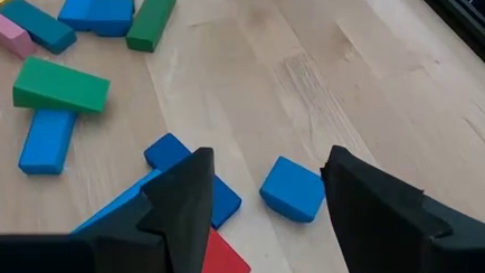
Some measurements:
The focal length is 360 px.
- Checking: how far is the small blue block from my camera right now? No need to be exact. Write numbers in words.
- Nine inches.
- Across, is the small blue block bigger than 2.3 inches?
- No.
